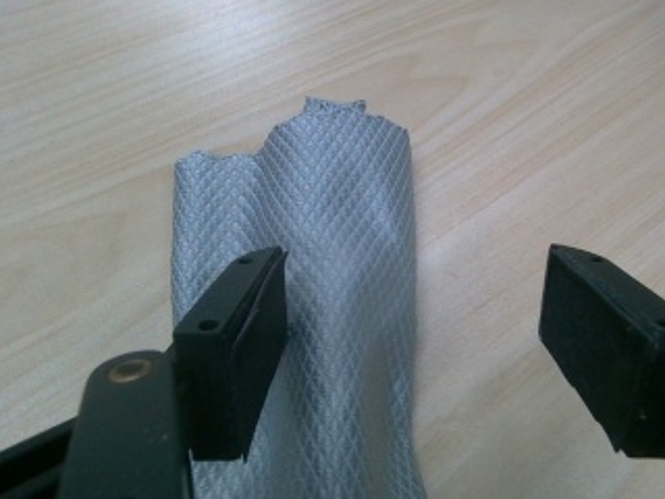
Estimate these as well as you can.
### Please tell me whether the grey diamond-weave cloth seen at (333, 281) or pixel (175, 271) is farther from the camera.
pixel (175, 271)

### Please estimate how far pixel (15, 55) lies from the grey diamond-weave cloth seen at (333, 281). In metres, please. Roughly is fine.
0.16

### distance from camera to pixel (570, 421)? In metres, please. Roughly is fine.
0.12

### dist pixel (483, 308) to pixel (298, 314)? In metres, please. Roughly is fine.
0.06

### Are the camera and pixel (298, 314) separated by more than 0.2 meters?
no

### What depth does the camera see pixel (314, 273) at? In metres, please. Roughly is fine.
0.11

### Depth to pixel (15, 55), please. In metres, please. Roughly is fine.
0.18

